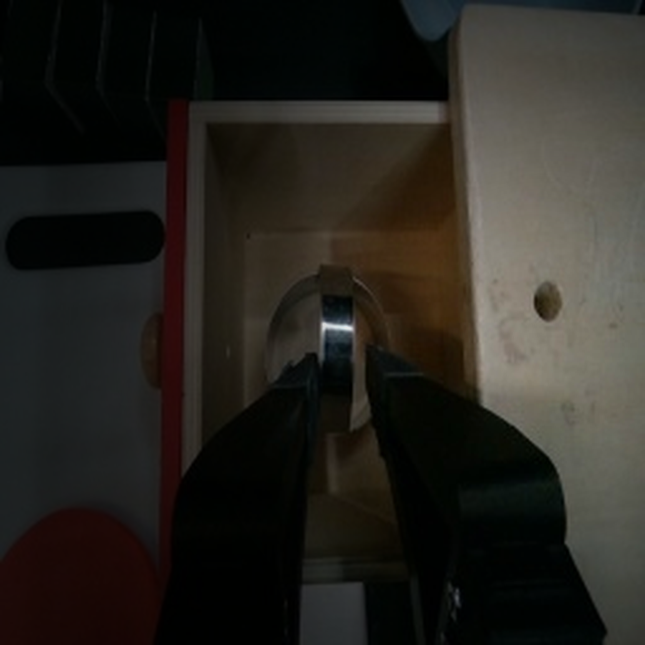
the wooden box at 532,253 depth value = 12.1 cm
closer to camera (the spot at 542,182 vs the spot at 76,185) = the spot at 542,182
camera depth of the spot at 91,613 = 18.6 cm
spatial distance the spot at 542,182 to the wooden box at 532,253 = 1.9 cm
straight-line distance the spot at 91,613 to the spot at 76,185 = 16.6 cm
